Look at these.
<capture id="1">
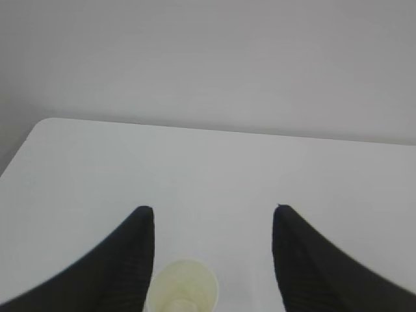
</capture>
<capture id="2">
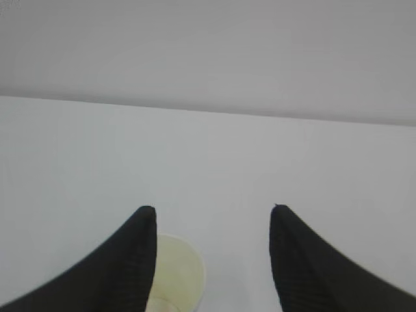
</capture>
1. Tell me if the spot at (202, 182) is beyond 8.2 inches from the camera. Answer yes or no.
Yes
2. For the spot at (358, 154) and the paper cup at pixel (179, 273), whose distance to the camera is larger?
The spot at (358, 154)
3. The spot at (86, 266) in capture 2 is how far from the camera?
3.1 inches
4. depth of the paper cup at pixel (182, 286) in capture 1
15.0 inches
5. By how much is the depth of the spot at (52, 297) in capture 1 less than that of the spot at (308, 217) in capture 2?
12.4 inches
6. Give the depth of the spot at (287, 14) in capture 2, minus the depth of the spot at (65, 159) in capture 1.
-3.7 inches
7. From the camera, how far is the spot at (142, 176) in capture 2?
16.2 inches
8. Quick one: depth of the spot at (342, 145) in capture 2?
20.2 inches
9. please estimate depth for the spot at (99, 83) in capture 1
23.8 inches
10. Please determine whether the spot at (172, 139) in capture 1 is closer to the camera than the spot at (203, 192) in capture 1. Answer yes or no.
No
